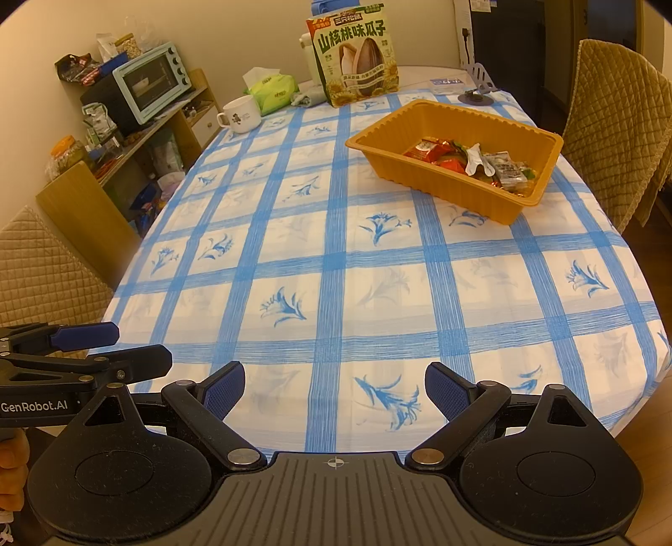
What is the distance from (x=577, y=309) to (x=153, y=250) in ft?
2.063

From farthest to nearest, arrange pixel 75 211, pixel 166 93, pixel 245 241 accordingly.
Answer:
pixel 166 93
pixel 75 211
pixel 245 241

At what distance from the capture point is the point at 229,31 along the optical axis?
3.344ft

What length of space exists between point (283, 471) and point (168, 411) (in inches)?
1.80

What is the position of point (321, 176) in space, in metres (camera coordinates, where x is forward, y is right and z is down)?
(0.492, -0.022, -0.187)

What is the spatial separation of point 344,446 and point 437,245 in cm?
24.0

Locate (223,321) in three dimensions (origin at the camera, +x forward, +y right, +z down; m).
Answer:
(0.356, -0.132, 0.036)

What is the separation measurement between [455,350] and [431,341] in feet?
0.081

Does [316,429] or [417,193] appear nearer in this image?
[316,429]

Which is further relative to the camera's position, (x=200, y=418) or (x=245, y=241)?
(x=245, y=241)

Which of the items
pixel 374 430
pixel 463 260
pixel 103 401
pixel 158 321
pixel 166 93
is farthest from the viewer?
pixel 166 93

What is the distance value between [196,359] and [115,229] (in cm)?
86.0

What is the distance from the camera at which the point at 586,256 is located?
0.291 m

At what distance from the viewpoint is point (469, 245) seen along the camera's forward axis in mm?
341

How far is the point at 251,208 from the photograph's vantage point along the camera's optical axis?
1.583ft

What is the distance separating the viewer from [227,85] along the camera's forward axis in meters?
1.268

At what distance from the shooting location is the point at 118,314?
417mm

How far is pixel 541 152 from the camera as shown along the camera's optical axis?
37.1 cm

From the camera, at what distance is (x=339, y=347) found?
0.993 ft

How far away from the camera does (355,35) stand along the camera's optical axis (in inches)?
21.25

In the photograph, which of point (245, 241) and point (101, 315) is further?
point (101, 315)

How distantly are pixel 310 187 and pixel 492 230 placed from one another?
28.0 centimetres

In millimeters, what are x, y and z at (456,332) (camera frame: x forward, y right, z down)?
(283, 116, 40)
